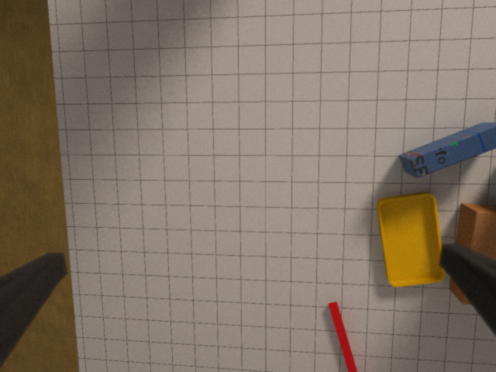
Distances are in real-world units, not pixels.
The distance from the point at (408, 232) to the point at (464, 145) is 91 mm.
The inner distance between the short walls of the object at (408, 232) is 75 mm.
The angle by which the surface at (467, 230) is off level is 90°.
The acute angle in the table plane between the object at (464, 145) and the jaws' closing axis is 22°.
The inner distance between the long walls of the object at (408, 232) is 44 mm.
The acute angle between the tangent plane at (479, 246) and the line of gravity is 90°.
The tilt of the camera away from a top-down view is 12°.
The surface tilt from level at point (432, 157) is 0°.
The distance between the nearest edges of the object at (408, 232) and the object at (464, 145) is 20 mm.
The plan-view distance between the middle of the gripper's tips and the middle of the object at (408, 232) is 128 mm.
